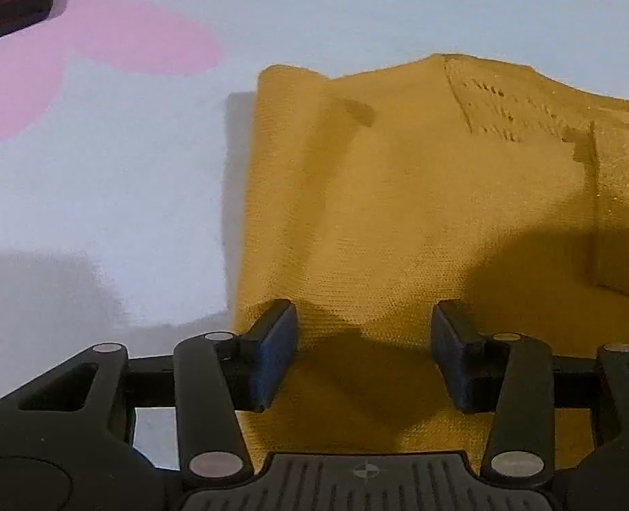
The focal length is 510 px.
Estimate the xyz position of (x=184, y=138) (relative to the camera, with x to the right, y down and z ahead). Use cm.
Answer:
(-5.1, -4.5, 18.9)

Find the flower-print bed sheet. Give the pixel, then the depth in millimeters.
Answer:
(301,1), 231 millimeters

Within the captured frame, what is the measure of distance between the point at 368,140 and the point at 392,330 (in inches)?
2.68

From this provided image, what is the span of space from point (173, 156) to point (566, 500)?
172 mm

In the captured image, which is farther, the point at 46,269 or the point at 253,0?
the point at 253,0

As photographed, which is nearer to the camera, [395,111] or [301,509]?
[301,509]

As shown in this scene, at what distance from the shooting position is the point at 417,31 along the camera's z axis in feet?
0.73

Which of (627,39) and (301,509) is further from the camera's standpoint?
(627,39)

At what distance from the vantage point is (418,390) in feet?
0.45

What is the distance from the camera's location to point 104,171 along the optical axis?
182mm

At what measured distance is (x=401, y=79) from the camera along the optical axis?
0.644ft

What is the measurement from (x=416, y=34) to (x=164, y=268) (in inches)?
6.22

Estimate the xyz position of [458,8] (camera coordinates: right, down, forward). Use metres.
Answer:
(0.073, -0.128, 0.232)

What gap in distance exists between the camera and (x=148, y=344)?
0.15 m

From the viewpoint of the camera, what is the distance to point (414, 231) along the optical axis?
15.8 cm

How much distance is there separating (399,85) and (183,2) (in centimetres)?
12.6

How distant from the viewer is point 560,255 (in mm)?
156

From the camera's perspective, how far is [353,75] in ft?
0.66
